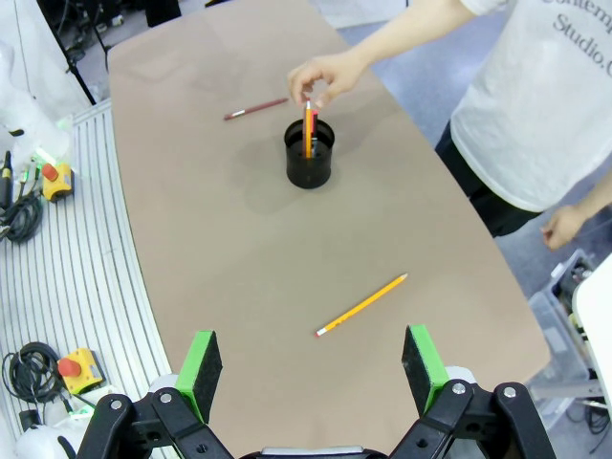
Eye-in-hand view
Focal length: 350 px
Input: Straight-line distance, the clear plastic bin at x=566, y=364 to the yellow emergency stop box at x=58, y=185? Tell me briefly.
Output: Around 2.108 meters, point to point.
